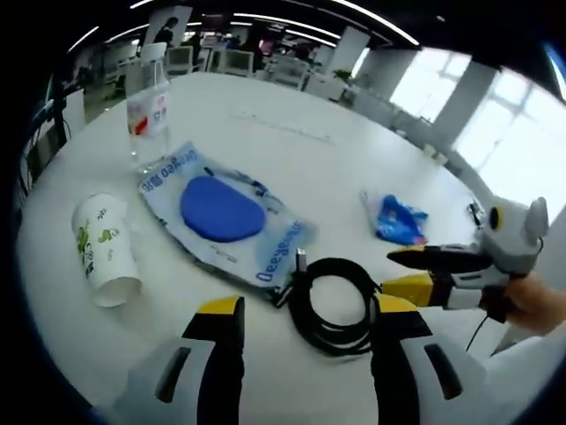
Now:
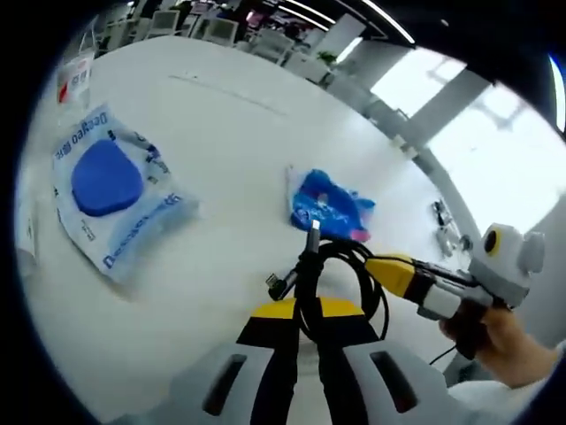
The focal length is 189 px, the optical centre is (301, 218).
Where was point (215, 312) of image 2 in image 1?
[345, 305]
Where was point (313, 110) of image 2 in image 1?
[357, 136]
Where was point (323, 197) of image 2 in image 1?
[393, 215]
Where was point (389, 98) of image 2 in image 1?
[409, 106]
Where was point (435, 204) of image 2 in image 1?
[470, 206]
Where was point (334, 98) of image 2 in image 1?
[366, 119]
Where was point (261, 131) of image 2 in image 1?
[331, 164]
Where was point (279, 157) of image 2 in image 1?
[353, 185]
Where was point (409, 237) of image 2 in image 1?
[454, 239]
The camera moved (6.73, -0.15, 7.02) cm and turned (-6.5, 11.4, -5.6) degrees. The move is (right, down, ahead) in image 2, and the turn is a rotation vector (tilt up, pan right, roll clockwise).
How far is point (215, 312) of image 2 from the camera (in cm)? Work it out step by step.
Match in image 1: (345, 305)
Lens distortion: too large to triangulate
Depth by eye ~ 12.2 cm
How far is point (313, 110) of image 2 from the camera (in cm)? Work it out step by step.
Match in image 1: (357, 136)
Lens distortion: too large to triangulate
Depth by eye ~ 48.9 cm
